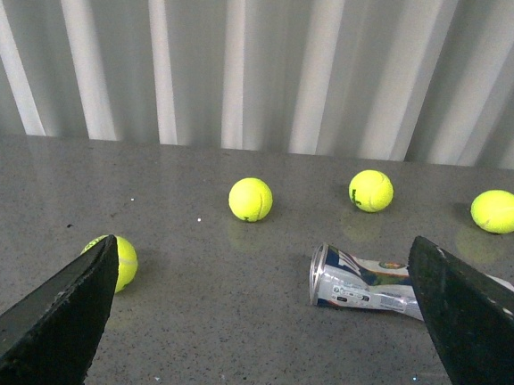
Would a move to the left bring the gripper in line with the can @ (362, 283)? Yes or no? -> no
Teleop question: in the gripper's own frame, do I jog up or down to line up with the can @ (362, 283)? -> down
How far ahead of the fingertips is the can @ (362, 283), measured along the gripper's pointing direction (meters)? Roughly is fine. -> 0.20 m
